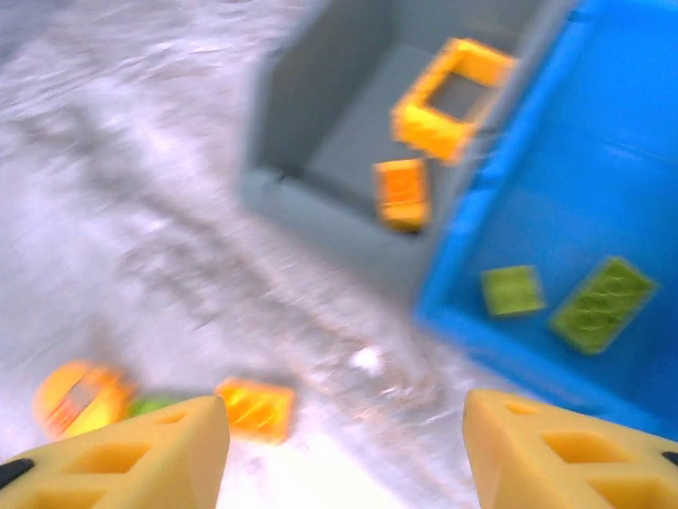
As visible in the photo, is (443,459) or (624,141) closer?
(443,459)

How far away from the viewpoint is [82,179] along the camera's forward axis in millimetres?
392

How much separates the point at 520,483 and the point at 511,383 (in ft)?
0.76

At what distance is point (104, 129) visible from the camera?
41.4cm

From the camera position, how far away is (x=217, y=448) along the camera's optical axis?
3.46 inches

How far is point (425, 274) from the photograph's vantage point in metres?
0.25

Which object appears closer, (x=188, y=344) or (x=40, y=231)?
(x=188, y=344)

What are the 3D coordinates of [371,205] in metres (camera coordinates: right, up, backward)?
(0.025, 0.041, -0.339)

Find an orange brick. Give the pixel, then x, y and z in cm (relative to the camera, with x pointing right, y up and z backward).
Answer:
[403, 193], at (4.7, 4.6, -31.3)

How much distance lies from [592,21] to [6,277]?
1.633ft

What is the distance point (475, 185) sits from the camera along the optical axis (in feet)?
0.70

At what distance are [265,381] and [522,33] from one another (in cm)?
34.0

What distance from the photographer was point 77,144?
411 mm

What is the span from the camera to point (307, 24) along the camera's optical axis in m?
0.27

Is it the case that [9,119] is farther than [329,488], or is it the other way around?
[9,119]

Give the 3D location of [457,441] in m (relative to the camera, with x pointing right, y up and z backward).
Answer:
(0.076, -0.121, -0.267)

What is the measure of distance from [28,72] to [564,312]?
58.9 cm

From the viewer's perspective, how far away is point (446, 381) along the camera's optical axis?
282 millimetres

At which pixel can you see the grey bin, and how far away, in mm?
(319, 127), 352 mm
